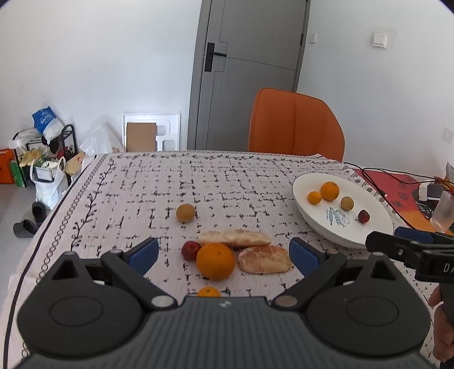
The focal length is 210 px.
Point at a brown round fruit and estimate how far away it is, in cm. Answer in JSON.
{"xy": [185, 213], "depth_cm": 28.2}
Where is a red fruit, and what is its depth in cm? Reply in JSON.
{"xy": [189, 250], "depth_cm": 23.1}
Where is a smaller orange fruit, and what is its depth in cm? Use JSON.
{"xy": [208, 291], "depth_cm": 18.8}
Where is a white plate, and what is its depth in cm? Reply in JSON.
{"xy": [318, 224], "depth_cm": 27.1}
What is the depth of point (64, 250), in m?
0.206
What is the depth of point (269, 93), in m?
0.738
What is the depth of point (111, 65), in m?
1.233
